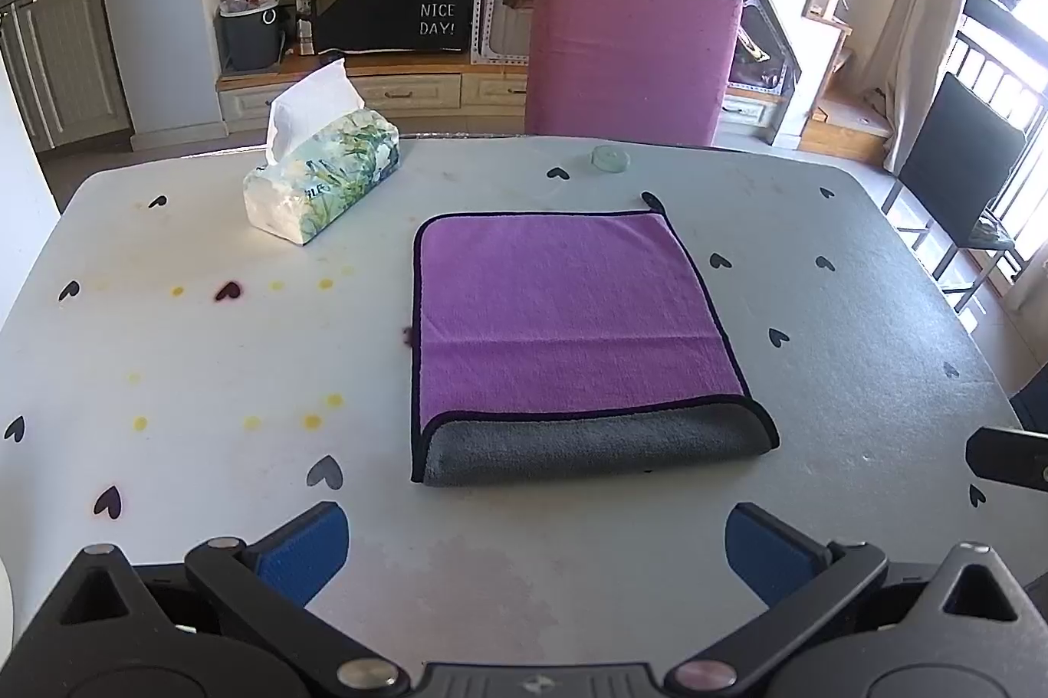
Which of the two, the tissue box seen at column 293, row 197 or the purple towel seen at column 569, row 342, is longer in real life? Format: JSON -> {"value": "purple towel"}
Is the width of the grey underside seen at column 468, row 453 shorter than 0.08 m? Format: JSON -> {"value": true}
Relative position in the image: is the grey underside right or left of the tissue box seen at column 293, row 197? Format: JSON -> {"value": "right"}
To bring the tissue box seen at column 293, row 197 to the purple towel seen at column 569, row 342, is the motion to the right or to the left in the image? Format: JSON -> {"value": "right"}
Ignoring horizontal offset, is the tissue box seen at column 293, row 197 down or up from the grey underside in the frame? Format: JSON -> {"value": "up"}
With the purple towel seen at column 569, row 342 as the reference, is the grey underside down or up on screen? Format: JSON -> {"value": "down"}
